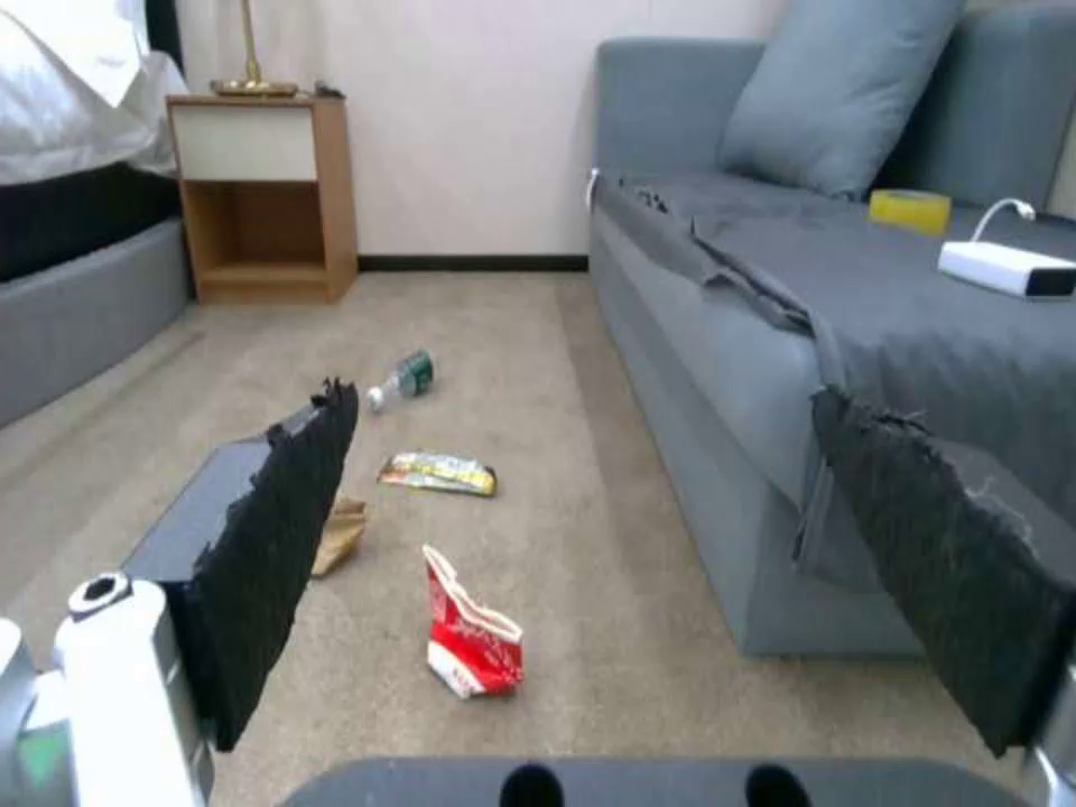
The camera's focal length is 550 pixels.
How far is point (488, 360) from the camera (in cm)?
134.9
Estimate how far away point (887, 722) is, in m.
0.586
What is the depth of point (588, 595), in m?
0.727
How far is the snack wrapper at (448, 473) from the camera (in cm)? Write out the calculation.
Actual size ~ 19.8 cm
Edge pixels: (384, 465), (495, 479)
Size in the image = sqrt((495 - 384)**2 + (479 - 465)**2) = 112 px
Distance = focal length * actual size / size in the image = 550 * 19.8 / 112 = 97.2 cm
